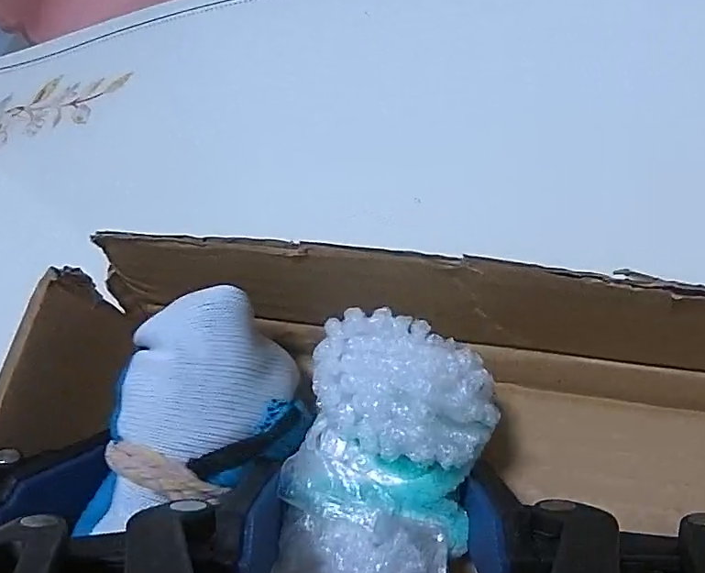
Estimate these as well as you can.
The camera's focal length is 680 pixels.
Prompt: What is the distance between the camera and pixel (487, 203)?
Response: 21.4 cm

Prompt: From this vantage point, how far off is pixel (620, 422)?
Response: 16.1 cm

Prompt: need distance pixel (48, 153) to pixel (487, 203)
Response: 23.5 cm

